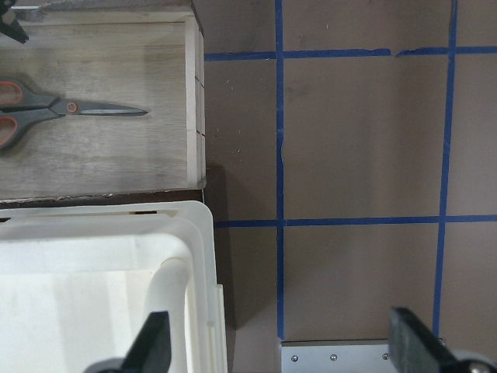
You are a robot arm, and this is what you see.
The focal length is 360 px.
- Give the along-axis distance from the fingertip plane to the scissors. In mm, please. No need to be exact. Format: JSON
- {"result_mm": 239}
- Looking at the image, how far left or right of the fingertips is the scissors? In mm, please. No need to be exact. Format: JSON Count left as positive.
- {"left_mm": 257}
